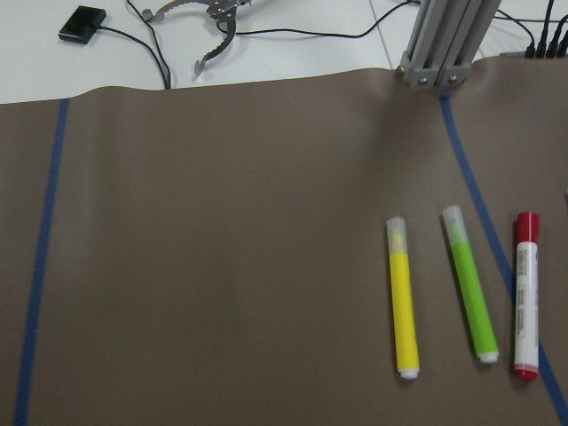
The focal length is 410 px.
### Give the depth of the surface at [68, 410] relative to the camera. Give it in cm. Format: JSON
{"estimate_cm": 34.8}

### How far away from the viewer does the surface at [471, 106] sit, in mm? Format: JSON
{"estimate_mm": 422}

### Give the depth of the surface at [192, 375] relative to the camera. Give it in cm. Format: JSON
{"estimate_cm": 35.0}

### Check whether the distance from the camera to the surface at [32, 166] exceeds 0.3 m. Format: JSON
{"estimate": true}

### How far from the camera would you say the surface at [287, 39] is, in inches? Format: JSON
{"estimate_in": 24.3}

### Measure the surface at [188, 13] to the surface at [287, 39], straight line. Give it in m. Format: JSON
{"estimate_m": 0.171}

